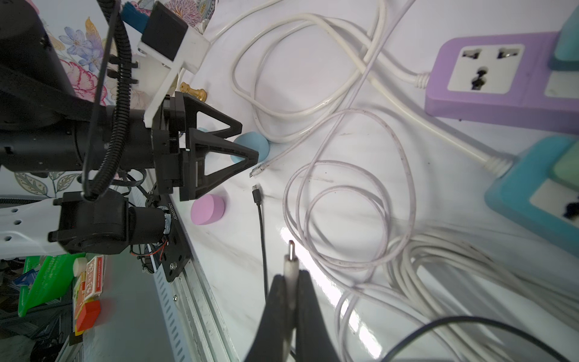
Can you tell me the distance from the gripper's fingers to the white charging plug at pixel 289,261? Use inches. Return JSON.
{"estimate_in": 0.7}
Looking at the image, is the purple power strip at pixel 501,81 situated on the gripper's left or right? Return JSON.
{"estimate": "right"}
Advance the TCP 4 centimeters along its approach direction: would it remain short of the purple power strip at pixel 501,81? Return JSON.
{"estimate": true}
